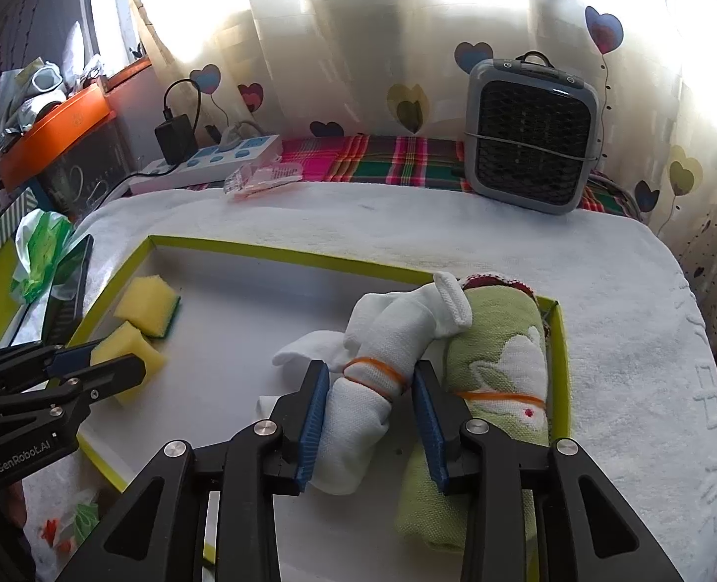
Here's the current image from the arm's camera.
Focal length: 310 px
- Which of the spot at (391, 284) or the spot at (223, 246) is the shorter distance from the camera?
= spot at (391, 284)
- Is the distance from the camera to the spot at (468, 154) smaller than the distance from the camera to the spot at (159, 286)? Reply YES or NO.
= NO
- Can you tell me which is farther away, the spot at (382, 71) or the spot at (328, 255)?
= spot at (382, 71)
